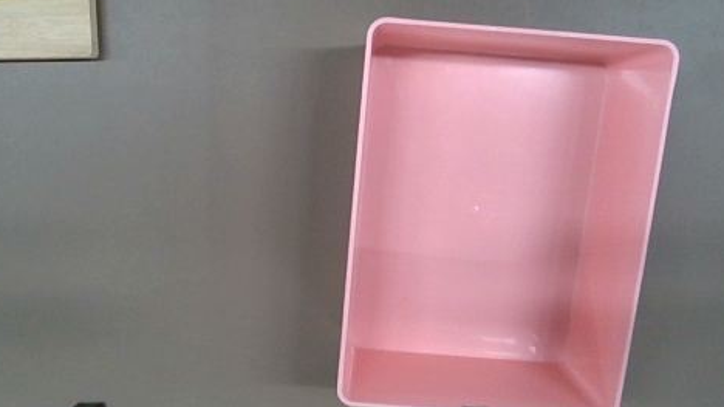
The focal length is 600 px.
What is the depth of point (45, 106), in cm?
57.2
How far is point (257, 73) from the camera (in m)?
0.565
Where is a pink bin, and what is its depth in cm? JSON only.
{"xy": [508, 160], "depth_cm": 57.6}
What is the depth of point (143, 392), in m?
0.620
